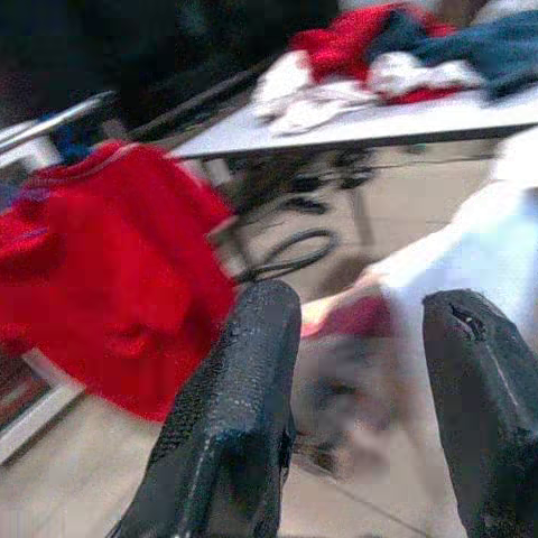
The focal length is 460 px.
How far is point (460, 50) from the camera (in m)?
0.782
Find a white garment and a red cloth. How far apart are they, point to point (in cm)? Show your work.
White garment: at (397, 73), depth ≈ 82.7 cm
Red cloth: at (336, 49), depth ≈ 86.5 cm
Offset in the image plane ≈ 12.4 cm
Depth offset = 86.5 − 82.7 = 3.8 cm
Distance = √(offset in the image plane² + depth offset²) = √(12.4² + 3.8²) = 13.0 cm
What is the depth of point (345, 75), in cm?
90.2
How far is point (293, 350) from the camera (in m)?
0.082
